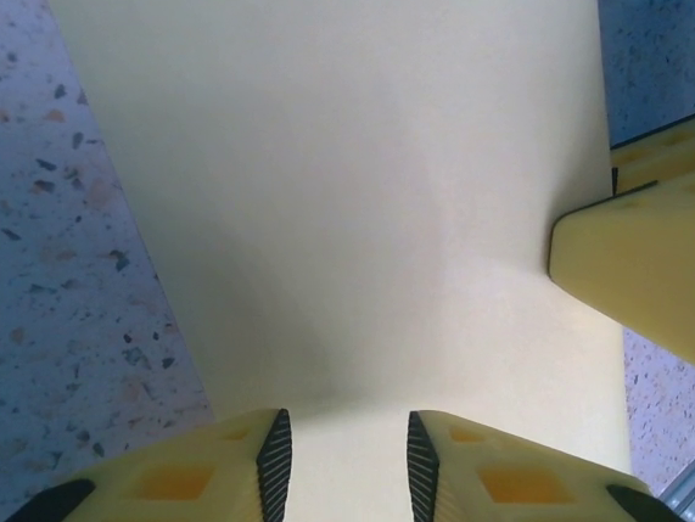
**Question:** Work out whether the spot at pixel (497, 258) or the spot at pixel (34, 436) is the more distant one. Tell me briefly.
**Answer:** The more distant is the spot at pixel (497, 258).

**Question:** Which one is closer up, the spot at pixel (587, 63) or the spot at pixel (35, 256)? Tell me briefly.
**Answer:** Should be the spot at pixel (35, 256).

**Question:** Give the 3D distance separating the spot at pixel (254, 353) and the spot at pixel (500, 396). Tell me briefly.
**Answer:** Just about 0.081 m.

**Question:** Depth reading at the spot at pixel (254, 353)? Tell me briefly.
**Answer:** Close to 0.097 m.

**Question:** Which lies at a shorter distance from the camera: the spot at pixel (500, 396) or the spot at pixel (265, 95)? Tell me briefly.
**Answer:** The nearer one is the spot at pixel (265, 95).

